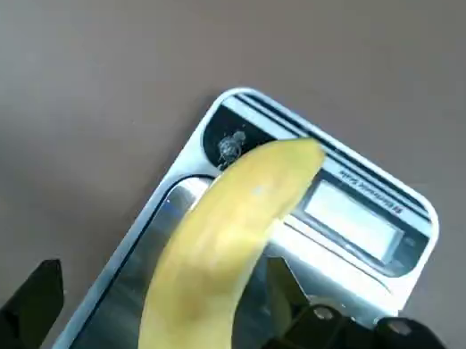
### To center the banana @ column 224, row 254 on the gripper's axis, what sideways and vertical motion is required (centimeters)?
Right 2.5 cm and up 0.5 cm.

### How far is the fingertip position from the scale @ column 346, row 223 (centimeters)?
Around 10.3 cm.

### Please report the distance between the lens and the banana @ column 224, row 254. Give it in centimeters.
Around 15.1 cm.

